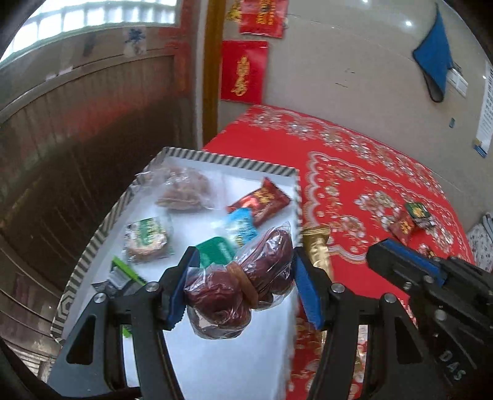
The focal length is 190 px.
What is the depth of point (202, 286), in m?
0.080
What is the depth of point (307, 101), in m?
0.601
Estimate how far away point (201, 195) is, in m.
0.232
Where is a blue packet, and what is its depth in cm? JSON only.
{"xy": [242, 226], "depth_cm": 20.6}
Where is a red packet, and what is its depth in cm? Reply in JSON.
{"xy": [260, 200], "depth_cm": 24.1}
